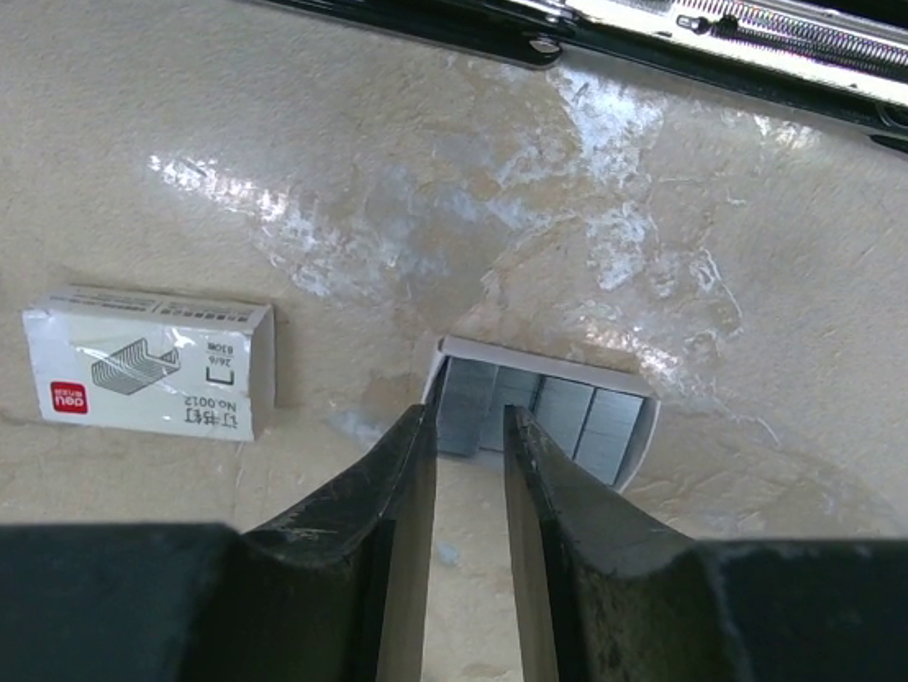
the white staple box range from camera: 154mm
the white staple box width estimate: 33mm
